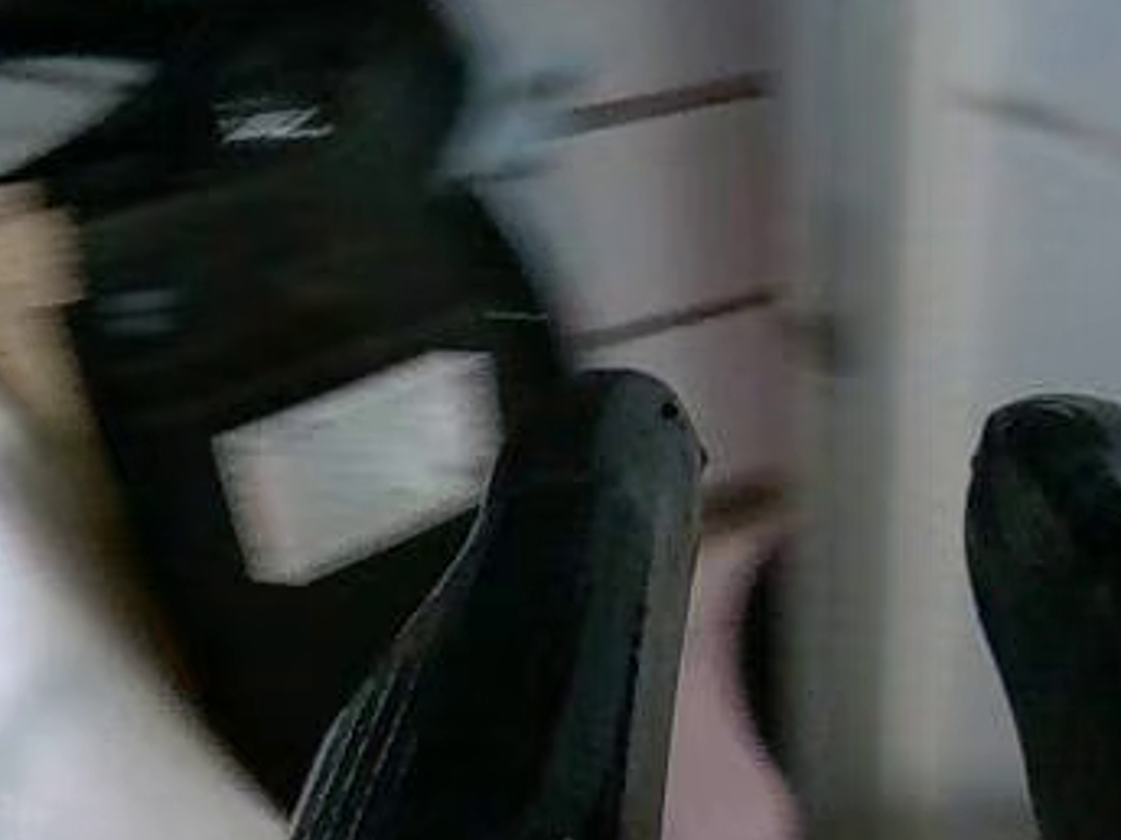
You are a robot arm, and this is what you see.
How long does the small label at 343,473 measure from end to end? (in m) Answer: 0.078 metres
